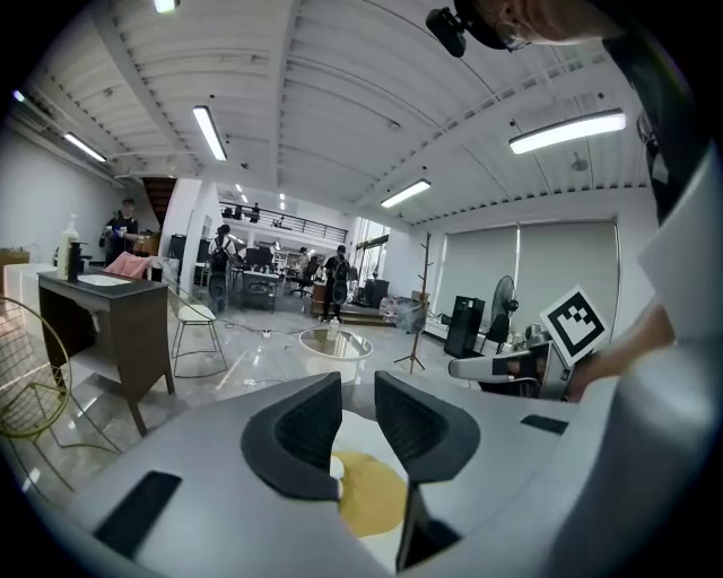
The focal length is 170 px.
Question: Check: point [512, 246] nearer than 150 centimetres to camera? (Y/N)
Answer: N.

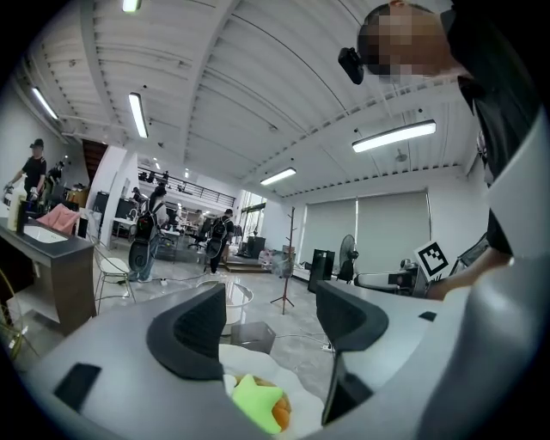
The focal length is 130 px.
Question: Check: point [249, 115] nearer than 100 centimetres to camera? (Y/N)
Answer: N.

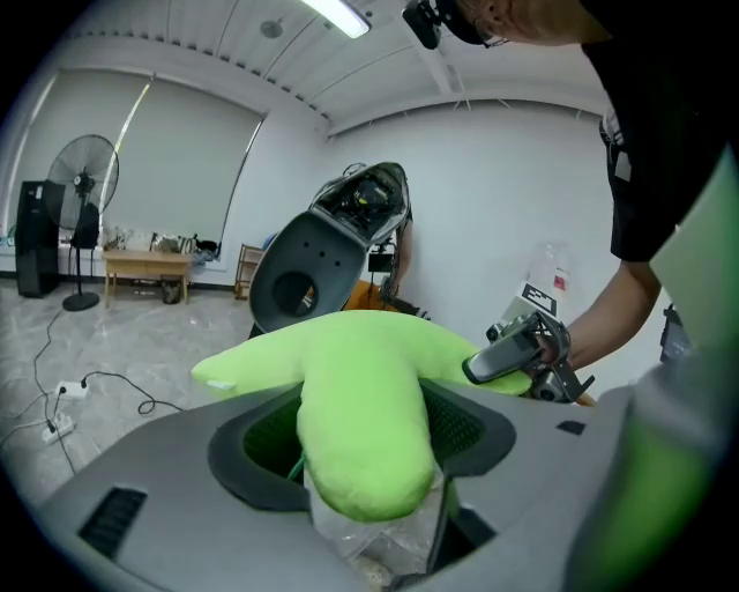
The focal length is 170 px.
Question: Check: point [254, 257] nearer than 300 centimetres to camera? (Y/N)
Answer: Y.

